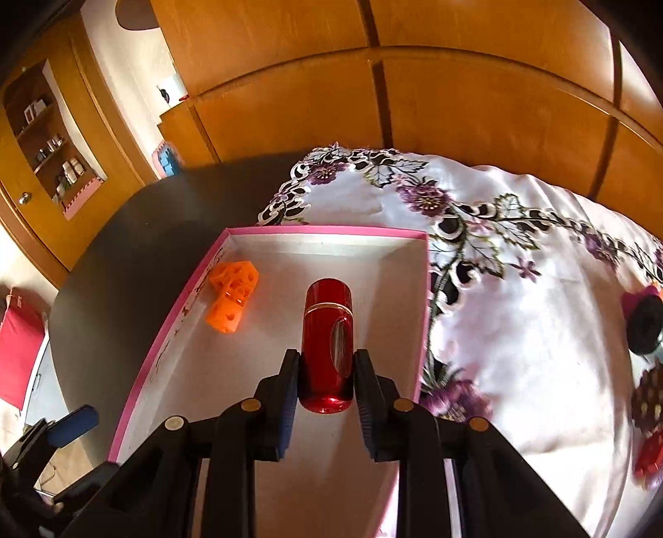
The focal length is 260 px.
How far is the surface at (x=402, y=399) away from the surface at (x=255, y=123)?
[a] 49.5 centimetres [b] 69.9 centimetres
a
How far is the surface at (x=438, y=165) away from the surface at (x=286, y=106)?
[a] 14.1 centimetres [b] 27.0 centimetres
b
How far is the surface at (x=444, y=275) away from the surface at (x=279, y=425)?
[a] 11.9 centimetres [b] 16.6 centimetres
b
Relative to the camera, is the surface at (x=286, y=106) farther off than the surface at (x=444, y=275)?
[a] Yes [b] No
a
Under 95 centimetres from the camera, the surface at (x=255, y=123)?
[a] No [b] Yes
b
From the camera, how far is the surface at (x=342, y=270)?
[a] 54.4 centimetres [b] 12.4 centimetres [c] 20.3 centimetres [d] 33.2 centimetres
c
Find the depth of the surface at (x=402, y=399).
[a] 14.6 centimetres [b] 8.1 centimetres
b
